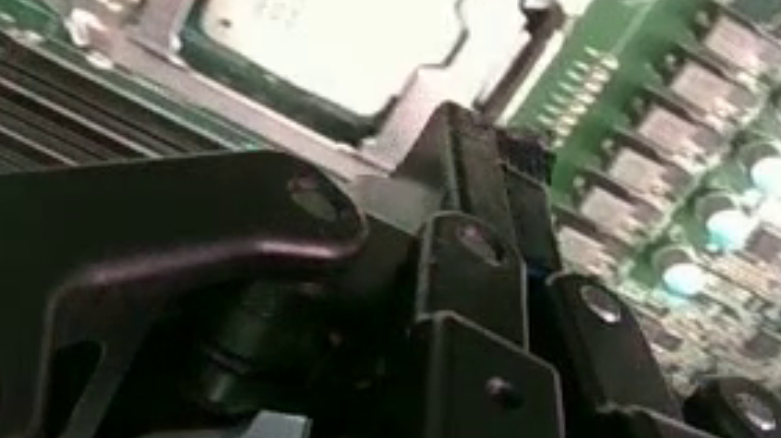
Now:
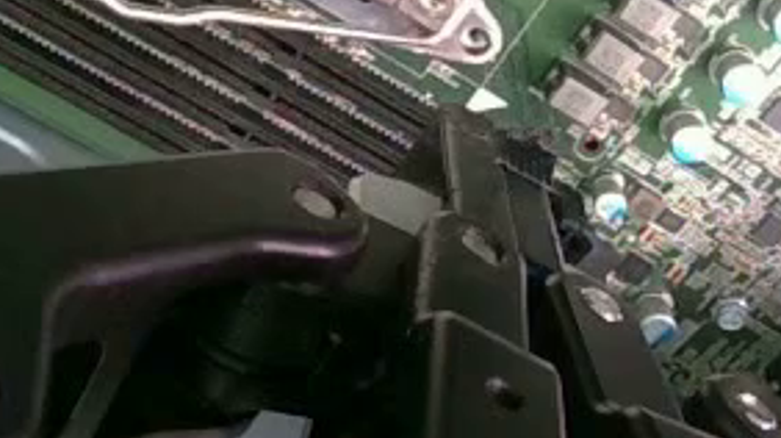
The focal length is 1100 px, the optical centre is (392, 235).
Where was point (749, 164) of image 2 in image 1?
[738, 290]
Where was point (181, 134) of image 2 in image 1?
hidden
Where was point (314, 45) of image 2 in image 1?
hidden
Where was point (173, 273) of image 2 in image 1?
on the gripper
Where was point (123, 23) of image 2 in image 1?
hidden
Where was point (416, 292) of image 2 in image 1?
on the gripper
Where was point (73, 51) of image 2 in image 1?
hidden
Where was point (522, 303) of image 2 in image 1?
on the gripper
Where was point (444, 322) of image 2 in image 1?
on the gripper
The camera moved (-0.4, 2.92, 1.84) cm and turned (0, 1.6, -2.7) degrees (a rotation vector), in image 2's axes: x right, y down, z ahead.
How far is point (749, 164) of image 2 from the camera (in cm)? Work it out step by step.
In image 1: (738, 290)
Lens distortion: small
Without the rotation = (738, 290) rotated by (0, -1.6, 2.7) degrees = (702, 305)
Shift in y = 305 - 164 = 141 px
Pixels from centre = 305 - 235 = 70 px
Depth = (focal length * move down - pixels from centre * move ahead) / shift = (1100 * 2.92 - 70 * 1.84) / 141 = (3212 - 128.8) / 141 = 3083.2 / 141 = 21.9 cm
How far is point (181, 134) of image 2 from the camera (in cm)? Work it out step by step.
In image 1: hidden, so can't triangulate
Estimated depth ~ 22.1 cm
